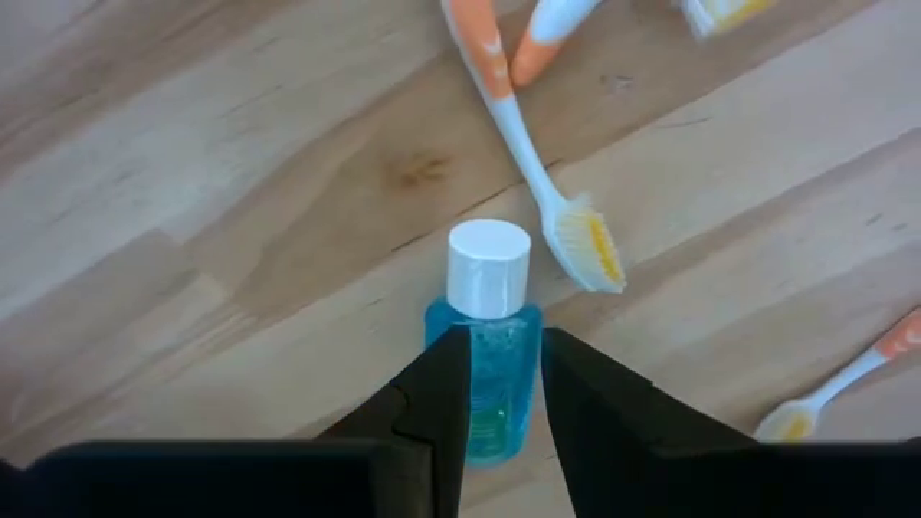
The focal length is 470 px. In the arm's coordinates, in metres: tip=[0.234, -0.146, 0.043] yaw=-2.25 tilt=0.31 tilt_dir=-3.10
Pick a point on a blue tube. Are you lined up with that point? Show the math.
Blue tube: at (487, 346)
Where the gripper would land: (492, 307)
Error right in the image ≈ -0.002 m
Error up in the image ≈ -0.010 m
Image right, in the arm's axes = (cos(yaw), sin(yaw)) = (cos(-2.25), sin(-2.25)) = (-0.628, -0.778)
Image up, in the arm's axes = (-sin(yaw), cos(yaw)) = (0.778, -0.628)
Move = error right × image right + error up × image up = -0.002 × (-0.628, -0.778) + (-0.010) × (0.778, -0.628) = (-0.007, 0.008) m
New position = tip + move = (0.234, -0.146) + (-0.007, 0.008) = (0.227, -0.138) m
Length of the move = √((-0.007)² + 0.008²) = 0.011 m
Lined up (within 0.02 m)? 0.011 < 0.02, so yes
